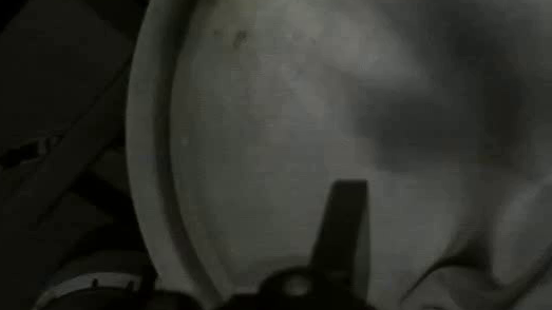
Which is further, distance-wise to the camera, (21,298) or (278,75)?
(21,298)

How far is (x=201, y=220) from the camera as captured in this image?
0.209 metres

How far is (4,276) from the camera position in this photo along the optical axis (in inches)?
10.94

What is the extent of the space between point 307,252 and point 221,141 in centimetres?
3.8

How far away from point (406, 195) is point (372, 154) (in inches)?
0.58

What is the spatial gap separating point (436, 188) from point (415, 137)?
0.015 m

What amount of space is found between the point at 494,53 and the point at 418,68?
1.9 centimetres

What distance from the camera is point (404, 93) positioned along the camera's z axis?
191mm

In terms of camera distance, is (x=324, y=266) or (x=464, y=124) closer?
(x=324, y=266)

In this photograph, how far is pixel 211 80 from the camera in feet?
0.633

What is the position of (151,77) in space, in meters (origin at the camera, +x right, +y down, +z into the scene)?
(-0.028, -0.018, 0.187)

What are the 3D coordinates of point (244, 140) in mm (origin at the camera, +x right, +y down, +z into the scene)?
(-7, -4, 200)

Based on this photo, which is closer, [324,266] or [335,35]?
[324,266]

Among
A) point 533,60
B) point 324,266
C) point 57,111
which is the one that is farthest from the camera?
point 57,111

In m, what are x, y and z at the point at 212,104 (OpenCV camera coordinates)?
(-0.015, -0.012, 0.196)

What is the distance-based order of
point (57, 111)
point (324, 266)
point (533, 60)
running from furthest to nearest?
point (57, 111)
point (533, 60)
point (324, 266)

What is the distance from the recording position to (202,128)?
198 mm

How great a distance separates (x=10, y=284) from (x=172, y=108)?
11.6cm

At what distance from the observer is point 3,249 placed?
0.898ft

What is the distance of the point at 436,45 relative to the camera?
185 millimetres

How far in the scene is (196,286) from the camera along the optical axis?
0.689 ft

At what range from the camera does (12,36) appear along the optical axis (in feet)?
0.763

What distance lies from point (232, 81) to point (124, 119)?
30 mm
